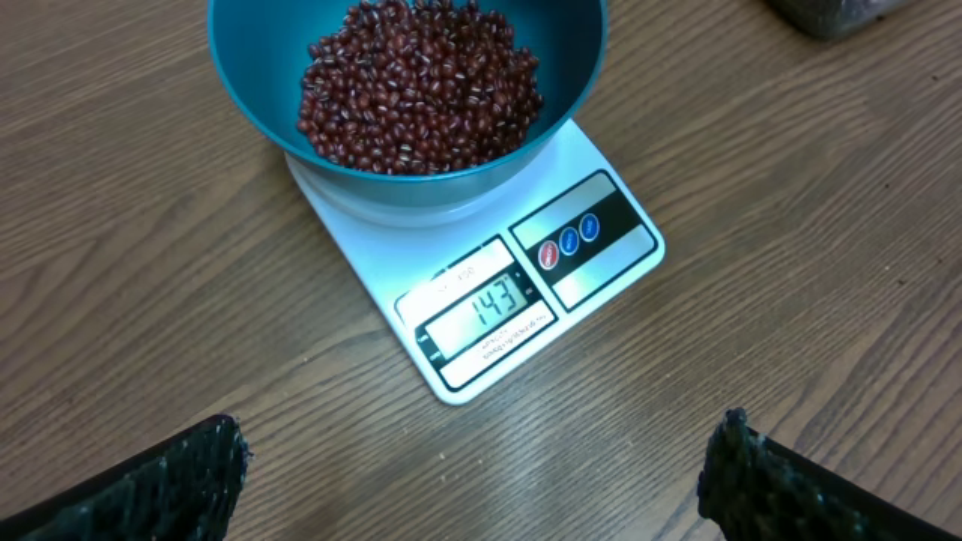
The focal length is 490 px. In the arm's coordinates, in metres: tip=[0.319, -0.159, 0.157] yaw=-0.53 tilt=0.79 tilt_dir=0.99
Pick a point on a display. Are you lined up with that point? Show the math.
Display: pixel (486, 308)
Going straight down, the gripper lands at: (463, 442)
Offset right in the image ≈ 0.010 m
Offset up in the image ≈ 0.066 m
Image right, in the arm's axes = (cos(yaw), sin(yaw)) = (cos(-0.53), sin(-0.53)) = (0.863, -0.506)
Image up, in the arm's axes = (-sin(yaw), cos(yaw)) = (0.506, 0.863)
Move = offset right × image right + offset up × image up = 0.010 × (0.863, -0.506) + 0.066 × (0.506, 0.863) = (0.042, 0.052) m
New position = tip + move = (0.319, -0.159) + (0.042, 0.052) = (0.361, -0.107) m
Distance to move = √(0.042² + 0.052²) = 0.067 m
Lined up (within 0.02 m)? 0.067 ≥ 0.02, so no
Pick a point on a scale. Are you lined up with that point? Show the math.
Scale: pixel (486, 271)
Going straight down, the gripper lands at: (463, 442)
Offset right in the image ≈ 0.010 m
Offset up in the image ≈ 0.086 m
Image right, in the arm's axes = (cos(yaw), sin(yaw)) = (cos(-0.53), sin(-0.53)) = (0.863, -0.506)
Image up, in the arm's axes = (-sin(yaw), cos(yaw)) = (0.506, 0.863)
Move = offset right × image right + offset up × image up = 0.010 × (0.863, -0.506) + 0.086 × (0.506, 0.863) = (0.052, 0.069) m
New position = tip + move = (0.319, -0.159) + (0.052, 0.069) = (0.371, -0.090) m
Distance to move = √(0.052² + 0.069²) = 0.086 m
Lined up (within 0.02 m)? 0.086 ≥ 0.02, so no
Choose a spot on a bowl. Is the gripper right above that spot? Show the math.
Bowl: pixel (262, 32)
Going straight down, the gripper lands at: (463, 442)
Offset right in the image ≈ -0.098 m
Offset up in the image ≈ 0.180 m
Image right, in the arm's axes = (cos(yaw), sin(yaw)) = (cos(-0.53), sin(-0.53)) = (0.863, -0.506)
Image up, in the arm's axes = (-sin(yaw), cos(yaw)) = (0.506, 0.863)
Move = offset right × image right + offset up × image up = -0.098 × (0.863, -0.506) + 0.180 × (0.506, 0.863) = (0.007, 0.205) m
New position = tip + move = (0.319, -0.159) + (0.007, 0.205) = (0.326, 0.046) m
Distance to move = √(0.007² + 0.205²) = 0.205 m
Lined up (within 0.02 m)? 0.205 ≥ 0.02, so no
